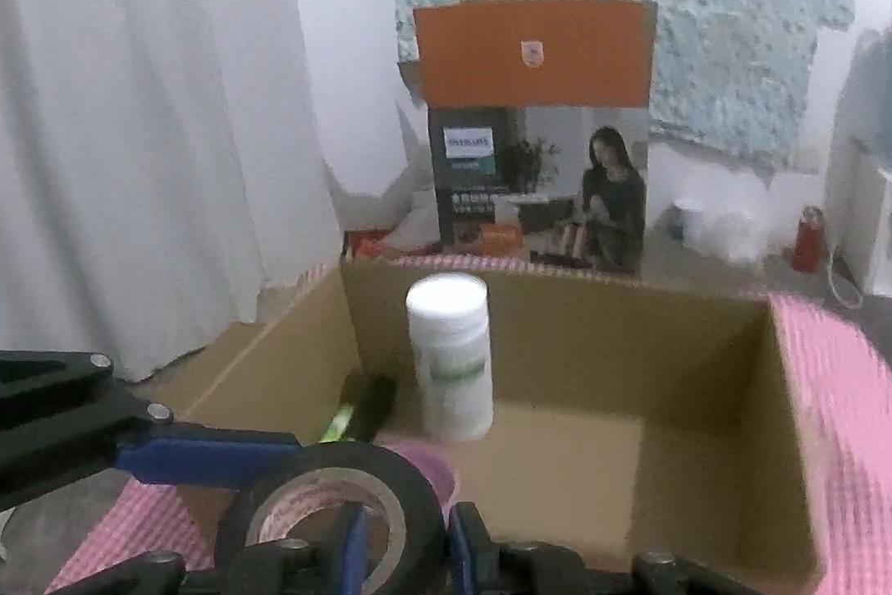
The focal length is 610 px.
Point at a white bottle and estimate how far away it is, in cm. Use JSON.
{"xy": [450, 355], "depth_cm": 37.6}
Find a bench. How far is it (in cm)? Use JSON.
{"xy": [863, 433], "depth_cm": 35.0}
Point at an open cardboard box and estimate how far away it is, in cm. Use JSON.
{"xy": [725, 467], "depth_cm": 36.0}
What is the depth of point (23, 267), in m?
1.034
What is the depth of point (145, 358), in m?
1.349
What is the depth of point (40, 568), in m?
0.898
